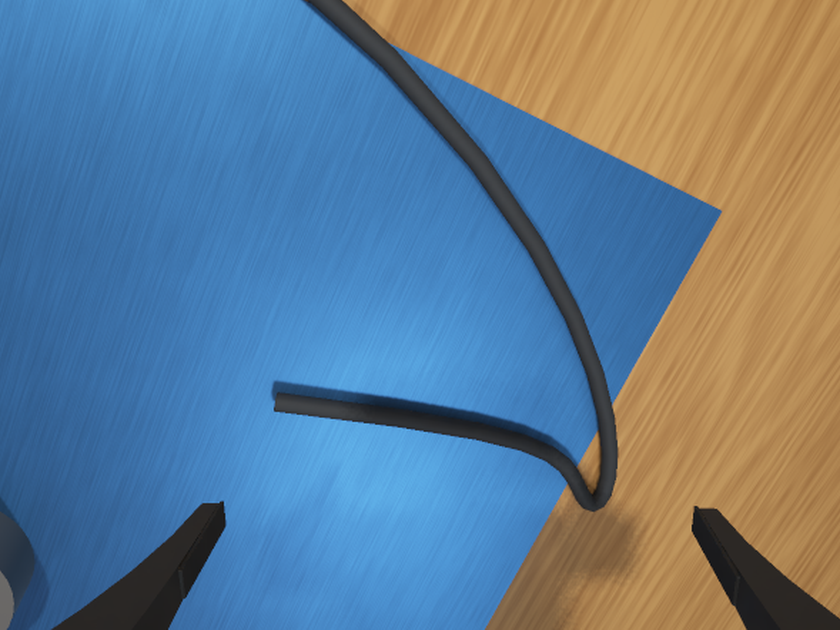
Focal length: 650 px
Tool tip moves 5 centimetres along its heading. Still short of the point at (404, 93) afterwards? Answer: yes
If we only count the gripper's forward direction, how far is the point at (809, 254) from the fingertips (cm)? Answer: Still 15.8 centimetres.
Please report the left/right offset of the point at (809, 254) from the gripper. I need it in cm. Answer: Approximately 14.1 centimetres right.
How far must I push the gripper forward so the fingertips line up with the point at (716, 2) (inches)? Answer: About 5.3 inches, forward only.
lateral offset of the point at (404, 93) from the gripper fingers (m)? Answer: It comes to 0.017 metres left.
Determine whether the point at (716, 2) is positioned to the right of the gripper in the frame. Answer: yes
